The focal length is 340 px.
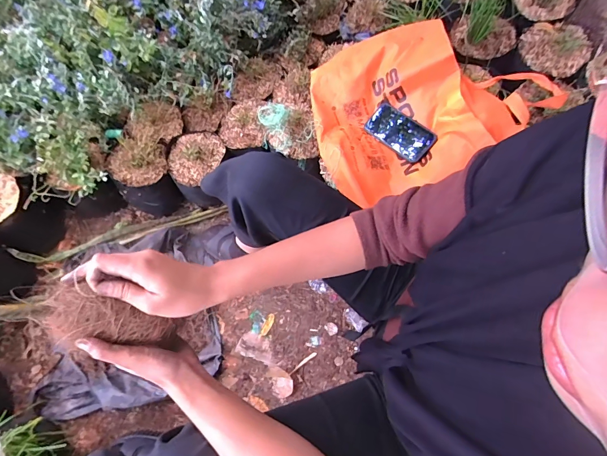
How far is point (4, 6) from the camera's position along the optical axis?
34.90 inches

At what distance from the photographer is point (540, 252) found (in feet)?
0.733

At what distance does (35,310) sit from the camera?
33.0cm

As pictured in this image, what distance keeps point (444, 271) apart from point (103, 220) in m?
0.905

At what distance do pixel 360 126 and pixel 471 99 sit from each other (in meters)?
0.227

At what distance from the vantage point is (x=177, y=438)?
0.397 meters

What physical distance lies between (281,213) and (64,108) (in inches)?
24.70

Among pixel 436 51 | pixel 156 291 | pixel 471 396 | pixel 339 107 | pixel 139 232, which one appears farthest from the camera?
pixel 139 232

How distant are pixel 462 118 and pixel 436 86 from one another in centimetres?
9.4

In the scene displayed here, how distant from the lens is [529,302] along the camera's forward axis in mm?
222

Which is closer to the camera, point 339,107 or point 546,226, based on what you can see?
point 546,226

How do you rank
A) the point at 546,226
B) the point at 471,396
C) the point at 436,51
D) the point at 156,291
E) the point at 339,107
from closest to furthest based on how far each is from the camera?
1. the point at 546,226
2. the point at 471,396
3. the point at 156,291
4. the point at 436,51
5. the point at 339,107

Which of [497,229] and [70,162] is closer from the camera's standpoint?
[497,229]

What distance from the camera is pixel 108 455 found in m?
0.452

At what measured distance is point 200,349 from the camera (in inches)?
31.84

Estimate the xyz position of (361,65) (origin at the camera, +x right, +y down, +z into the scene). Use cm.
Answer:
(13.1, -36.5, 77.6)

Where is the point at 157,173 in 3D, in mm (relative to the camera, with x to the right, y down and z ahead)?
(-356, -133, 839)

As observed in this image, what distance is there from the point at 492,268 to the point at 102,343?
0.359m

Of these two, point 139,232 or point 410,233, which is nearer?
point 410,233

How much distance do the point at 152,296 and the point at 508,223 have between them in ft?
1.041

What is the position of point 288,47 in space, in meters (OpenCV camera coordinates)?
(-0.040, -0.487, 0.929)

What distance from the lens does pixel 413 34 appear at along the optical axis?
2.460 ft

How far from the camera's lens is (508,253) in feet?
0.808
